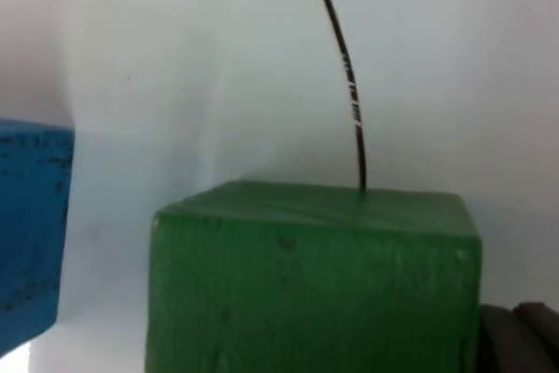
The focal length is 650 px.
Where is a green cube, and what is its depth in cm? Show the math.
Location: (304, 299)
Edge pixels: (149, 298), (477, 298)
Apparent span = 477 − 149 = 328 px
True span ≈ 5.2 cm
Distance from the camera = focal length × true span / apparent span = 650 × 5.2 / 328 = 10.3 cm
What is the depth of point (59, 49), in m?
0.160
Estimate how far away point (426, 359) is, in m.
0.101
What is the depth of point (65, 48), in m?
0.159
